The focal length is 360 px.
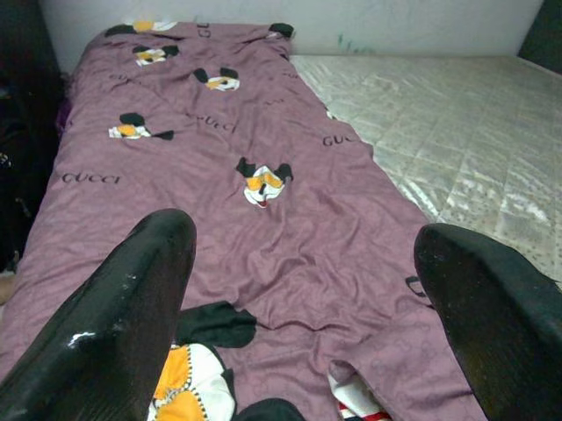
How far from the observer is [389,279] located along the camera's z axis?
1.628 feet

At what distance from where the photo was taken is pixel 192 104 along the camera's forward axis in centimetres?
85.8

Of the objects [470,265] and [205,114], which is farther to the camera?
[205,114]

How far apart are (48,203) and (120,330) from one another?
64.6cm

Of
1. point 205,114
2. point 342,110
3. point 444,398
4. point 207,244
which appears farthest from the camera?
point 342,110

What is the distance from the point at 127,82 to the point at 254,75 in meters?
0.34

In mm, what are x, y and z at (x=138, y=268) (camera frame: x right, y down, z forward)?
(-27, 11, 68)

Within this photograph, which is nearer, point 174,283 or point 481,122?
point 174,283

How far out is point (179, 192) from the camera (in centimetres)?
62.5

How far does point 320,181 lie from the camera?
2.205 feet

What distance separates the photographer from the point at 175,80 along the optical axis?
3.068ft

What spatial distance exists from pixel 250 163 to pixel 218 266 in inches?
10.29

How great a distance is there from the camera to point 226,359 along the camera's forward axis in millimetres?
395

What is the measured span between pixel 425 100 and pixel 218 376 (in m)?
1.02

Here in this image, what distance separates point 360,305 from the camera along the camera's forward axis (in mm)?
461

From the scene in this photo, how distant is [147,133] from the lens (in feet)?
2.48

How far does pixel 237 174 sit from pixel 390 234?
29.7cm

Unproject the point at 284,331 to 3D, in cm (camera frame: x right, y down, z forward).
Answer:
(0.4, 15.0, 43.8)

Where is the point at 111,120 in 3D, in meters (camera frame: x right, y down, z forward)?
(-0.368, -0.193, 0.774)

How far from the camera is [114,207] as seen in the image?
58.3cm

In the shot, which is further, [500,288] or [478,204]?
[478,204]

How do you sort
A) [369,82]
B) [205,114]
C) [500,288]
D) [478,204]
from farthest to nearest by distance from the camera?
[369,82] → [205,114] → [478,204] → [500,288]

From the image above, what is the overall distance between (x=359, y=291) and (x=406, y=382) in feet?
0.54
